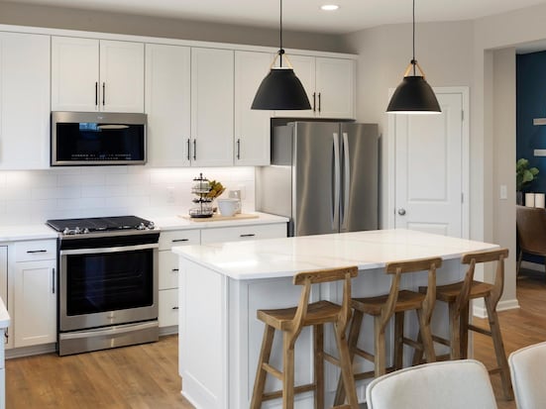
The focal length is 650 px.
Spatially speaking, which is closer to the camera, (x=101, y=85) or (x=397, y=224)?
(x=101, y=85)

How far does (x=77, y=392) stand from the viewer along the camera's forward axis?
13.2 feet

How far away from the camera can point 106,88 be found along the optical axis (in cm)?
508

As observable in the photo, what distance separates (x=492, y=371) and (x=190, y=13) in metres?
3.61

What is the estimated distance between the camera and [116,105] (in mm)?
5130

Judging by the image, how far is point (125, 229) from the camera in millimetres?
4897

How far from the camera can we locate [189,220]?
5434 mm

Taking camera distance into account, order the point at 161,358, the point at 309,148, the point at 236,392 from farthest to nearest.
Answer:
the point at 309,148 → the point at 161,358 → the point at 236,392

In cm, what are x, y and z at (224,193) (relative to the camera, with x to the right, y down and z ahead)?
(-45, -10, 601)

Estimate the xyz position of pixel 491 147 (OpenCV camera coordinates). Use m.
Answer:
(1.91, -0.50, 5.73)

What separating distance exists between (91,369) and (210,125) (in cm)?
222

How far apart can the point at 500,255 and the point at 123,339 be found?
2.82 metres

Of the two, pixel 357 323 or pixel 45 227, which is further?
pixel 45 227

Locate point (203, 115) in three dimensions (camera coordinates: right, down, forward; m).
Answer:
(-0.58, -0.75, 5.49)

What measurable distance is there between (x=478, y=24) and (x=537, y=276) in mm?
3332

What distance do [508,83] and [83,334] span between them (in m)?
4.28

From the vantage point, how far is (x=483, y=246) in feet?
13.2

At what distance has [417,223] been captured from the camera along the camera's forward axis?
233 inches

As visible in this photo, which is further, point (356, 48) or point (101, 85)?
point (356, 48)

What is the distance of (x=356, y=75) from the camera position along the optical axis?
6286 mm

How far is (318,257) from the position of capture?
11.7 ft

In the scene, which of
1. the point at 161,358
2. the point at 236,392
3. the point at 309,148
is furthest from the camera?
the point at 309,148

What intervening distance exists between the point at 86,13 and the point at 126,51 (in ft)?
1.75
